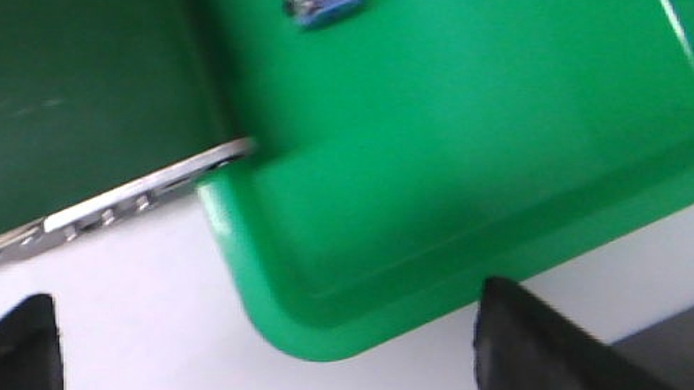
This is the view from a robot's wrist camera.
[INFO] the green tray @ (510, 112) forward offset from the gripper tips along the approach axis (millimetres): 217
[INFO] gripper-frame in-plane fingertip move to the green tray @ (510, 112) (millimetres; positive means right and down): (+112, +28)
